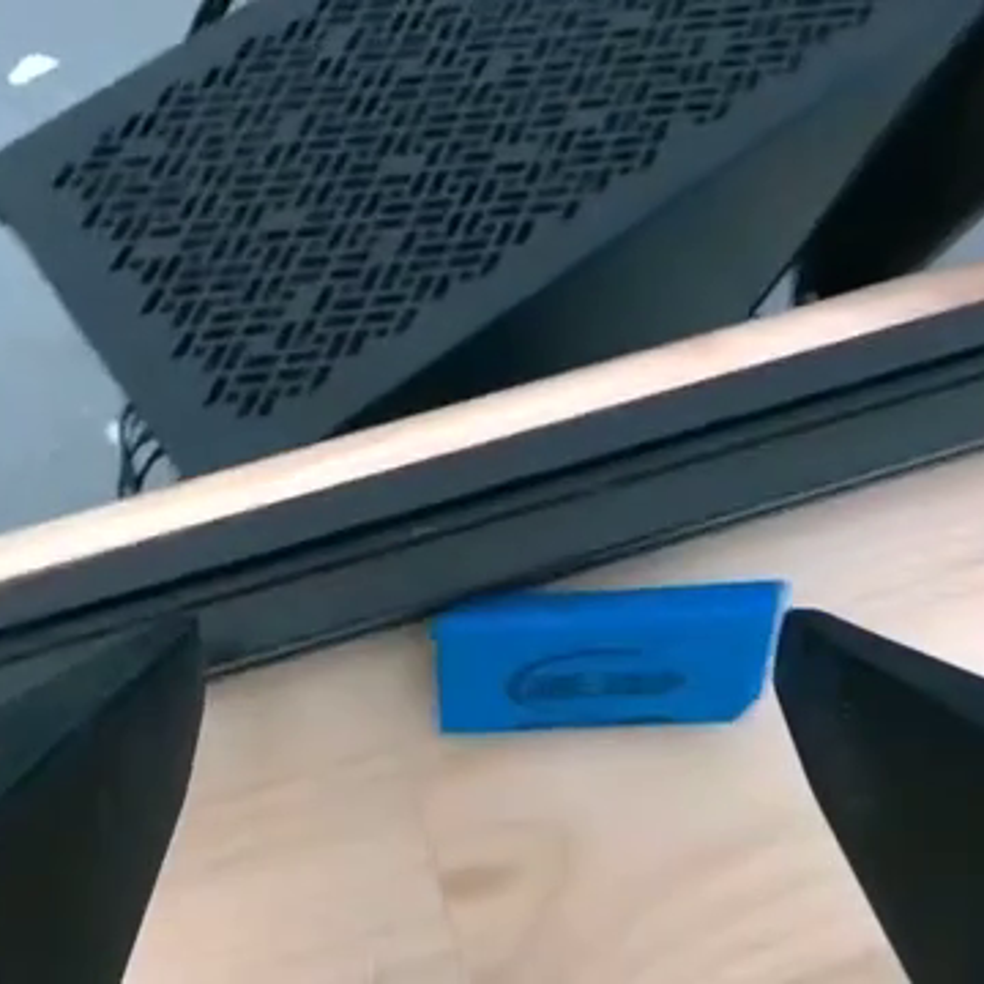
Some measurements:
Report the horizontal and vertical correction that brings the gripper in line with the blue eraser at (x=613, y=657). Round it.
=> 2 centimetres to the right, 1 centimetre down
